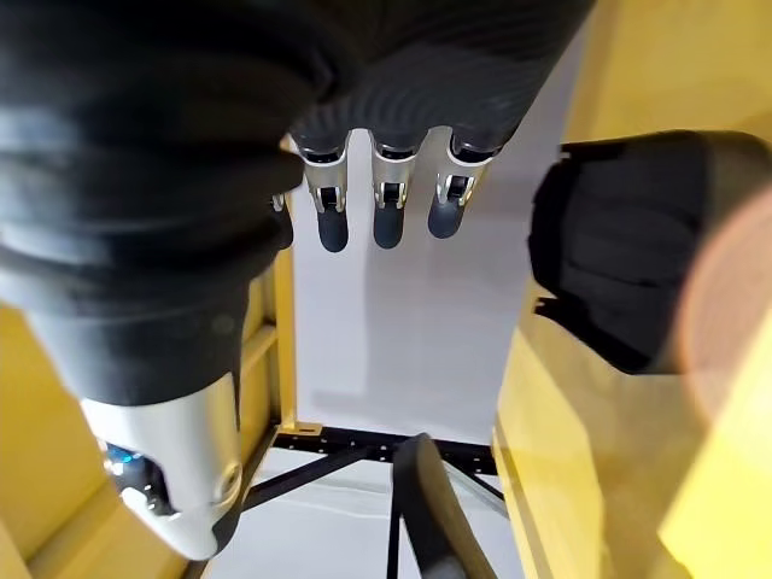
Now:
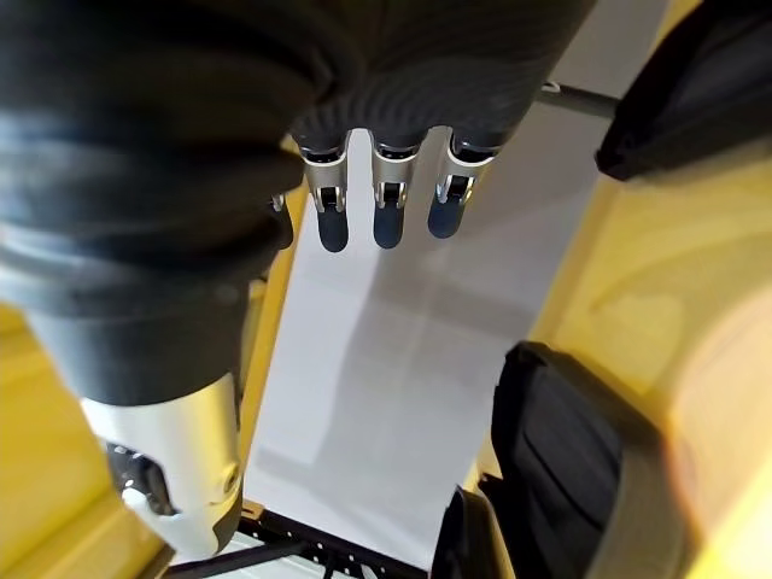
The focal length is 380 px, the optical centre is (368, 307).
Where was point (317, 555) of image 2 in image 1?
[383, 455]
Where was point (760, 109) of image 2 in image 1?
out of view
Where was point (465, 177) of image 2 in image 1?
on the gripper
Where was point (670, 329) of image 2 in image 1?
[721, 61]
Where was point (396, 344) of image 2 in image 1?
[412, 252]
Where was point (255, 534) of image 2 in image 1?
[319, 450]
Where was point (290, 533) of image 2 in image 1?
[352, 442]
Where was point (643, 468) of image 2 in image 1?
[733, 165]
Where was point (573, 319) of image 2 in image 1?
[604, 126]
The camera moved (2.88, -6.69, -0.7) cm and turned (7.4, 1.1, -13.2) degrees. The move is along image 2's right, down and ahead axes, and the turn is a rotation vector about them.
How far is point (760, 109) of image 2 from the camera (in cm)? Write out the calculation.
Match in image 1: out of view, so can't triangulate
Estimated depth ≈ 14.2 cm
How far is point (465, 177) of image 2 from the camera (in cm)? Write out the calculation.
Match in image 1: it moves with the camera, so can't triangulate
Estimated depth ≈ 14.6 cm
